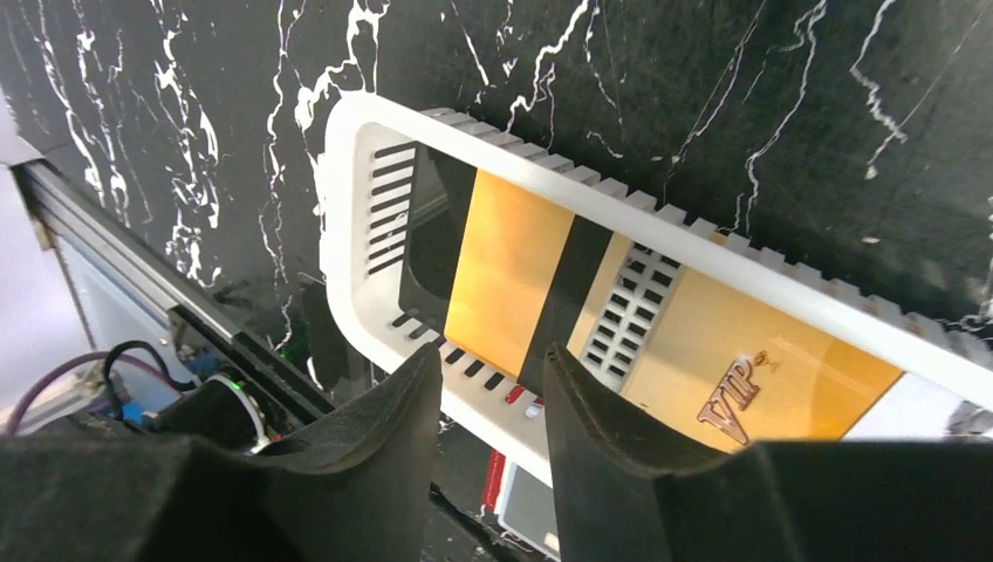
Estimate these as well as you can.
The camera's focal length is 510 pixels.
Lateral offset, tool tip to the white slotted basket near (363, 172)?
4.3 centimeters to the left
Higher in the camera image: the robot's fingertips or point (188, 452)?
The robot's fingertips
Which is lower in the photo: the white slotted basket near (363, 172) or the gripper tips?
The gripper tips
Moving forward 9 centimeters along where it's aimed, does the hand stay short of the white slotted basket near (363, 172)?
No
